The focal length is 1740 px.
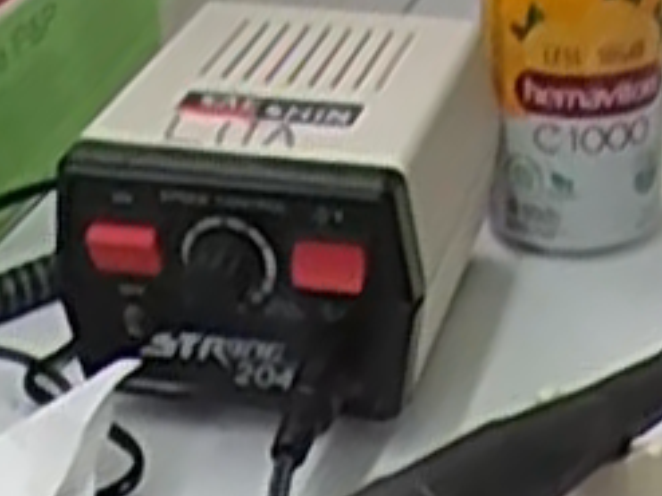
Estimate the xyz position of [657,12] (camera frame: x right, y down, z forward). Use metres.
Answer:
(0.104, -0.075, 0.546)

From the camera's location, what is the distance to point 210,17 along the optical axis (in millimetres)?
568

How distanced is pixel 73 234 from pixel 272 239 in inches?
2.27

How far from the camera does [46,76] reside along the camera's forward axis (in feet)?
2.07

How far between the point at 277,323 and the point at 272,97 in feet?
0.22

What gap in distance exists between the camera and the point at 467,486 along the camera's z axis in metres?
0.41

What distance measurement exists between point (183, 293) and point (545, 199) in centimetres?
14.6

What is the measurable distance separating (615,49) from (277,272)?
0.14 m

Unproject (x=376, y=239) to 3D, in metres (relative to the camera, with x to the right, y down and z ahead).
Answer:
(0.012, -0.002, 0.469)

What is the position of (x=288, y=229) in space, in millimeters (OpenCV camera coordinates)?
(-11, -5, 473)

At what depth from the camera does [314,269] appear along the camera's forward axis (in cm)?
47.6

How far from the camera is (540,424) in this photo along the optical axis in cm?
43.2

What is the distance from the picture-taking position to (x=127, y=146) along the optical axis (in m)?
0.48

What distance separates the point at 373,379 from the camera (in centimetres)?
48.9

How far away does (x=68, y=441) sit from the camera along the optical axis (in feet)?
1.49

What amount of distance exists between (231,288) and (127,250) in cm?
3.1

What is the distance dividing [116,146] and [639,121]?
0.18m

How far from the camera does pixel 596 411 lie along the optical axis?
0.44 metres
